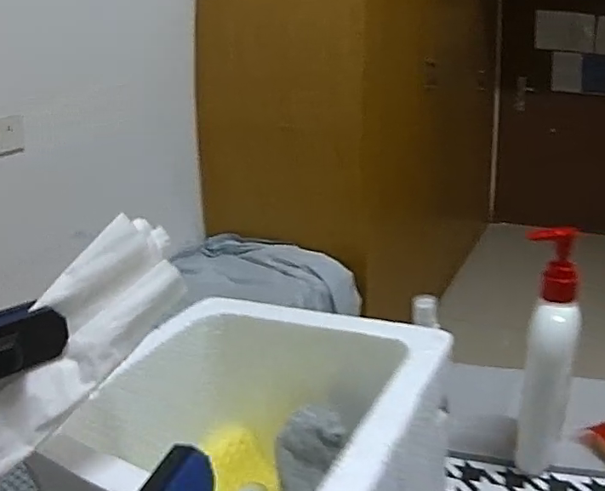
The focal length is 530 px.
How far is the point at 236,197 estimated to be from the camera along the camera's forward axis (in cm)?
169.5

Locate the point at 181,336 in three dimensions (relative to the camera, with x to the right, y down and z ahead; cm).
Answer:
(-7.6, 5.4, 31.3)

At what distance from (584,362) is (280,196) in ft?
4.441

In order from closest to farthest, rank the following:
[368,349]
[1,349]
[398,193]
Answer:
[1,349] < [368,349] < [398,193]

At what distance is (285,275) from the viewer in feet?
4.818

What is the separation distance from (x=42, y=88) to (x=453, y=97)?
6.059 feet

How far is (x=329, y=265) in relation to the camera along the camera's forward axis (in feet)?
4.945

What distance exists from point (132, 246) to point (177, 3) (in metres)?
1.539

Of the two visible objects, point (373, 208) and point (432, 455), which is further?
point (373, 208)

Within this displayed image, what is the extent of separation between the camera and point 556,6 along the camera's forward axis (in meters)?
3.136

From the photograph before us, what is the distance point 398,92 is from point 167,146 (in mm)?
757

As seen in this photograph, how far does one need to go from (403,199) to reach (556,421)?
1515mm

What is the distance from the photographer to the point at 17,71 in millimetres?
1056

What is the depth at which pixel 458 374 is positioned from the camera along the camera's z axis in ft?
1.700

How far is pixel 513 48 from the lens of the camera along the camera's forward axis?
132.82 inches

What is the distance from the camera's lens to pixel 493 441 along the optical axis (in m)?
0.410

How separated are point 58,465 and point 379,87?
4.770 feet

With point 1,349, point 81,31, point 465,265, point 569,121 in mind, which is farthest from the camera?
point 569,121

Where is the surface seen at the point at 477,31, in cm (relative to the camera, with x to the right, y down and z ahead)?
(95.2, -127.9, 274.9)

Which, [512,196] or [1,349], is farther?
[512,196]

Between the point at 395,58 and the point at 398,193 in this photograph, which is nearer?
the point at 395,58

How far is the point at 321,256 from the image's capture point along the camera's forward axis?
1538mm

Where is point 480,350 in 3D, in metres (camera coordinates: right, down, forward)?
(0.724, 0.429, 2.022)
